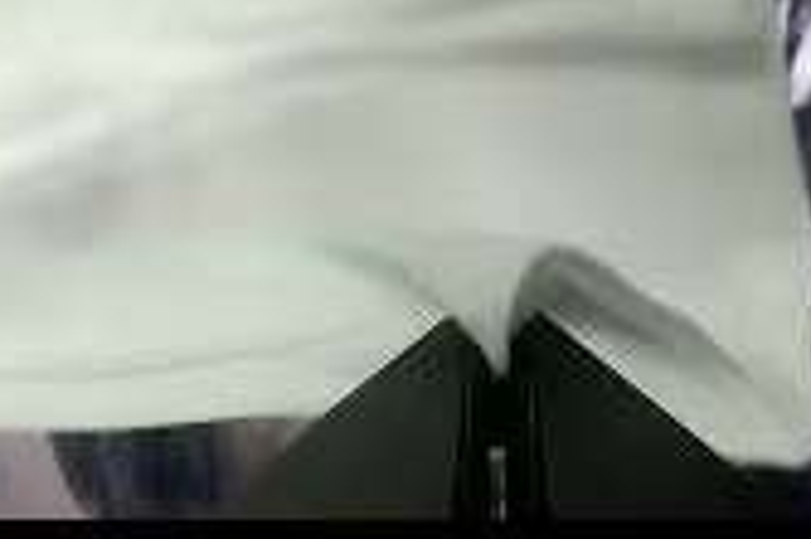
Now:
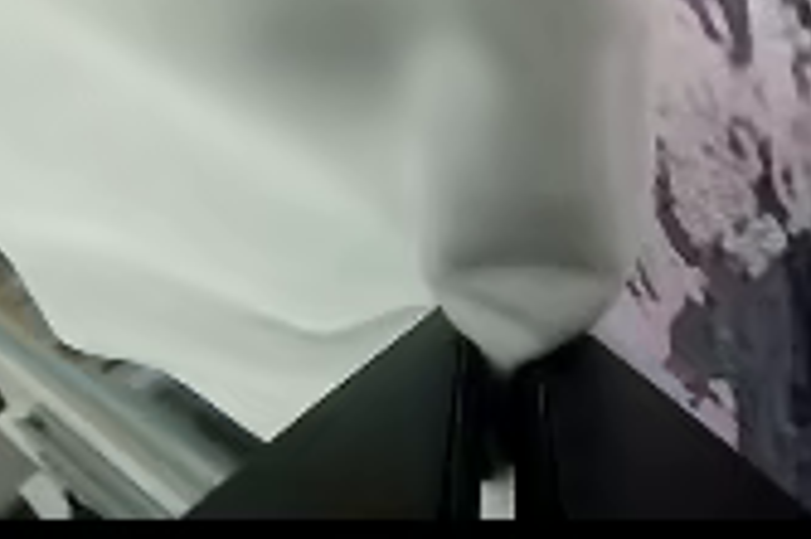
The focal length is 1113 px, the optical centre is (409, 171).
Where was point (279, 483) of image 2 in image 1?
on the gripper
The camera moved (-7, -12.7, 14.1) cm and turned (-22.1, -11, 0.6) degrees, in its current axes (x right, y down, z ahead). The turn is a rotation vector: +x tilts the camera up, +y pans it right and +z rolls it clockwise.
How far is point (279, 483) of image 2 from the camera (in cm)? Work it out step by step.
Match in image 1: it moves with the camera, so can't triangulate
Estimated depth ~ 10.8 cm
